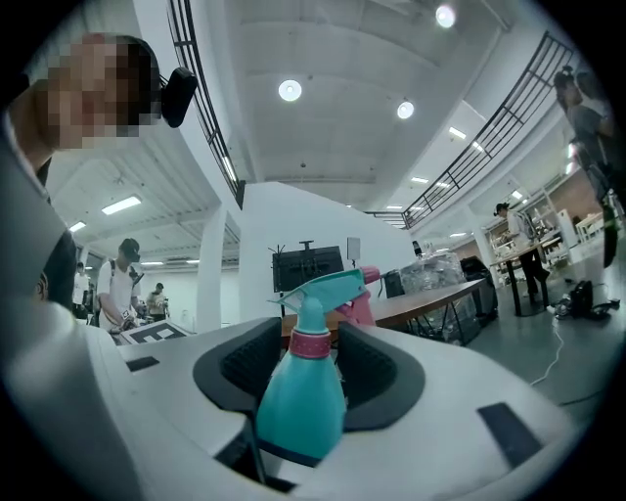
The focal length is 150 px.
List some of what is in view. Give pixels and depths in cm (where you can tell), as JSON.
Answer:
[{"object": "wooden table", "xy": [430, 303], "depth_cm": 42.0}, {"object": "teal spray bottle", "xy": [299, 401]}]

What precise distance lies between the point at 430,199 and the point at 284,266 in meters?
5.009

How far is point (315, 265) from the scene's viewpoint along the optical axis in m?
2.246

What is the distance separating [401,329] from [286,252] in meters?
2.002

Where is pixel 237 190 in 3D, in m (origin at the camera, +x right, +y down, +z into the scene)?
(-1.594, -1.266, 2.936)

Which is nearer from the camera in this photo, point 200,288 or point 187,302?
point 200,288

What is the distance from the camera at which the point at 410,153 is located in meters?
3.669

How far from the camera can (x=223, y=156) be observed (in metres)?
2.323

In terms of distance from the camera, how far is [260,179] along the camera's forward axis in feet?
14.626

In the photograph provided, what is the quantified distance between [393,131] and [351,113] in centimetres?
141.6

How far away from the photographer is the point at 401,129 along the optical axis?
3.147 meters

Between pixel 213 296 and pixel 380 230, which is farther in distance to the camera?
pixel 380 230

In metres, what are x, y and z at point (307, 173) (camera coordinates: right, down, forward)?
(-0.075, -2.485, 4.632)

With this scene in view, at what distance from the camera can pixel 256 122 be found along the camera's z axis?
115.94 inches

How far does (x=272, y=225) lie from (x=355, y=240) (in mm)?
1488

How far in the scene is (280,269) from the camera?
219.1cm

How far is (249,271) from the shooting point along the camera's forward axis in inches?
91.11
